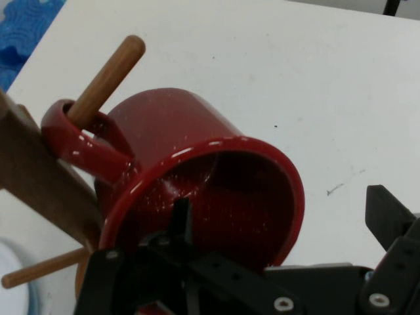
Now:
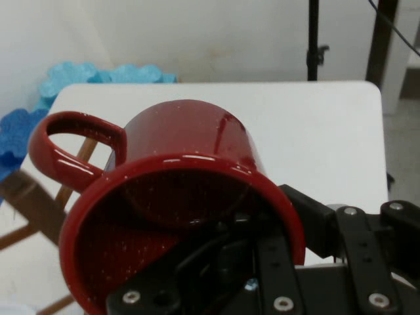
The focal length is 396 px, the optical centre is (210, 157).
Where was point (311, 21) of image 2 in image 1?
out of view
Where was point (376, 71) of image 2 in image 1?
out of view
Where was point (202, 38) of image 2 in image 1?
out of view
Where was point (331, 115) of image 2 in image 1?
out of view
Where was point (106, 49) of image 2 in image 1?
out of view
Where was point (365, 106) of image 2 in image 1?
out of view
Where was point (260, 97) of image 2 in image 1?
[332, 26]
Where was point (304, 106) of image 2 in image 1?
[390, 47]
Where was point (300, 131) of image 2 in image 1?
[381, 79]
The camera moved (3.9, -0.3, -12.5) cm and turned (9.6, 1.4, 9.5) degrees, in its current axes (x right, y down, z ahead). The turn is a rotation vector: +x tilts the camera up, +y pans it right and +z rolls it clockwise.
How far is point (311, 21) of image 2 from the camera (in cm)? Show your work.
Same point in image 1: out of view, so can't triangulate
Estimated depth ≈ 74.3 cm
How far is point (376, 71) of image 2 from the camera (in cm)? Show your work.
Same point in image 1: out of view, so can't triangulate
Estimated depth ≈ 120.8 cm
